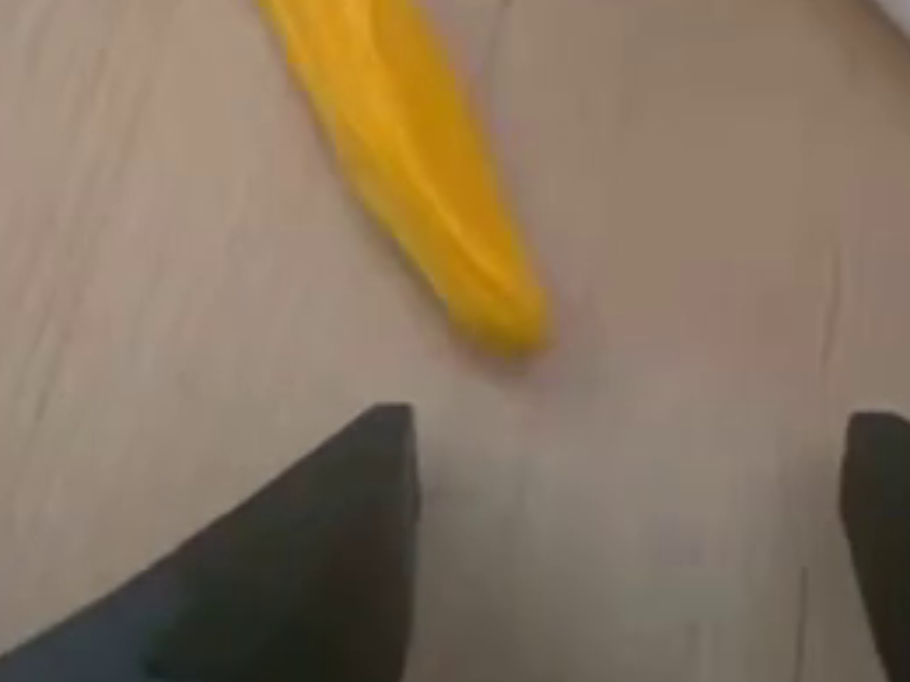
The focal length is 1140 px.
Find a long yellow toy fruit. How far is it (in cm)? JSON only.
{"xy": [365, 57], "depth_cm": 11.8}
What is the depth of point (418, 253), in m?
0.12
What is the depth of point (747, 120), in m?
0.13
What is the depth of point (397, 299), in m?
0.12
